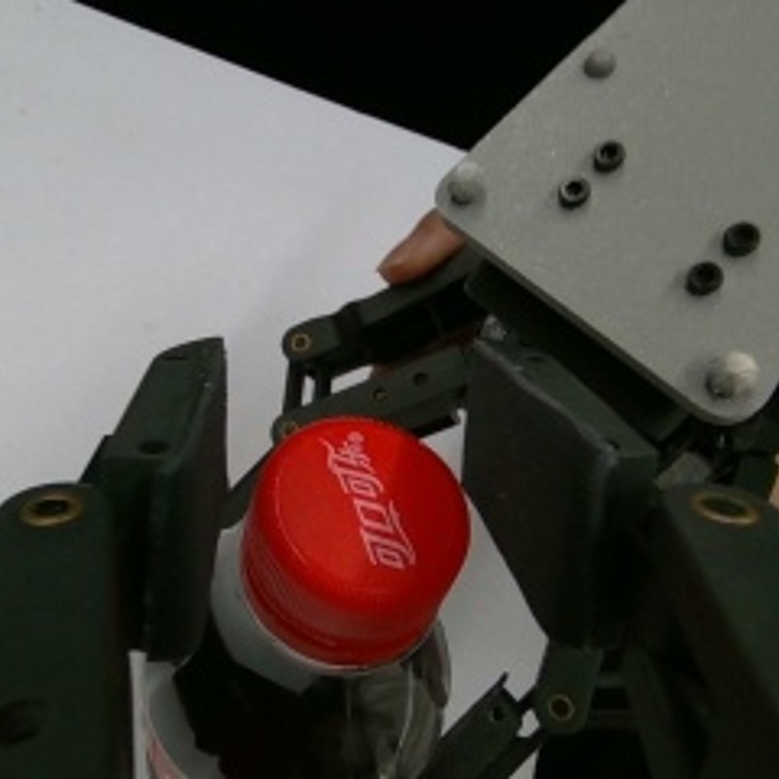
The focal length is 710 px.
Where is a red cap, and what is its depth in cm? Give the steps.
Position in the image: (355, 527)
Endpoints: (319, 661), (388, 428)
Size in pixels = √((388 − 319)² + (661 − 428)²) = 243 px
True size ≈ 3.6 cm
Distance = focal length × true size ÷ size in pixels = 710 × 3.6 ÷ 243 = 10.5 cm
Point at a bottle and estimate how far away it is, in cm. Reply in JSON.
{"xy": [309, 689], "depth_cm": 11.1}
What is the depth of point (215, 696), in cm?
11.5
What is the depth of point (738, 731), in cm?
5.5
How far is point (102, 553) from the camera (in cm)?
6.7
